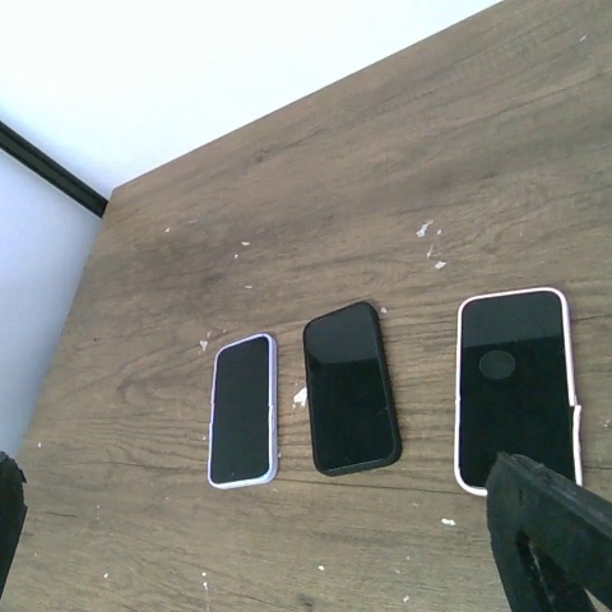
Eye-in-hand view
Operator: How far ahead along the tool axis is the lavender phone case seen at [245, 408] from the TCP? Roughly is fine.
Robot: 13 in from the fingertips.
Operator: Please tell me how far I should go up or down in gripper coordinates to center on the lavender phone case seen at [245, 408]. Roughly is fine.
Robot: Move the gripper 9 in down.
